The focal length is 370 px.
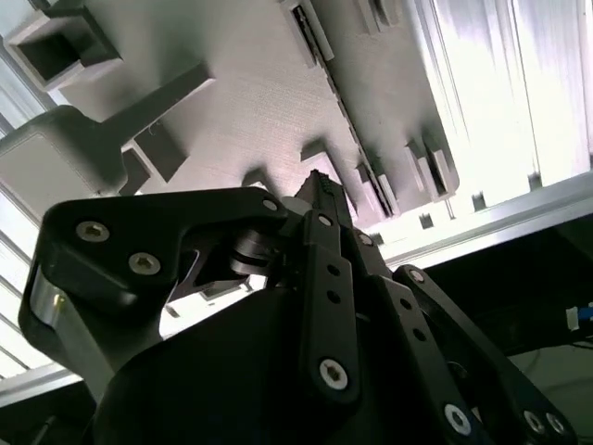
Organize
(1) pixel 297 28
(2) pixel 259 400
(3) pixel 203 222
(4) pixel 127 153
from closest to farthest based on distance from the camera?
1. (2) pixel 259 400
2. (3) pixel 203 222
3. (1) pixel 297 28
4. (4) pixel 127 153

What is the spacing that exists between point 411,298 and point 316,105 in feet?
0.515

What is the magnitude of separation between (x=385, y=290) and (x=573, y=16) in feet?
0.694

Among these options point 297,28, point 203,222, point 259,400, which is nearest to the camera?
point 259,400

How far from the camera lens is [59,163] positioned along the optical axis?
102 millimetres

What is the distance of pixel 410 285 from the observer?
0.391 ft

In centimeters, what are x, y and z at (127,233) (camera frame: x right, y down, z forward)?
(-3.7, 0.3, 8.1)

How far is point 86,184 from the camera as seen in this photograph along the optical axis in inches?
4.17

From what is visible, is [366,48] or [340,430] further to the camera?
[366,48]

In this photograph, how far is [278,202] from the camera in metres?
0.122

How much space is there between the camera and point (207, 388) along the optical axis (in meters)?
0.061

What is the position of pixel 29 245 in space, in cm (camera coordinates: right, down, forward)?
(-22.2, 2.1, 30.3)

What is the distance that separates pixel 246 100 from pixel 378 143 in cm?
8.8

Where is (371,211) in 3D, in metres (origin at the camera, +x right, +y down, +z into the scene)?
(0.055, -0.005, 0.265)

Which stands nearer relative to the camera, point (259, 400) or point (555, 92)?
point (259, 400)

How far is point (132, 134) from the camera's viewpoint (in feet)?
0.425

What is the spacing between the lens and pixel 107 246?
0.075 m

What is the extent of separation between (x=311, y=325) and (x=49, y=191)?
8.8 cm

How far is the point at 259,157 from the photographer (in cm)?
24.7

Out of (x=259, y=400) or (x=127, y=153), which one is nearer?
(x=259, y=400)

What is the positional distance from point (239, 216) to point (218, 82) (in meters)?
0.146

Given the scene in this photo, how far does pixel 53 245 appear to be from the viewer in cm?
7.1
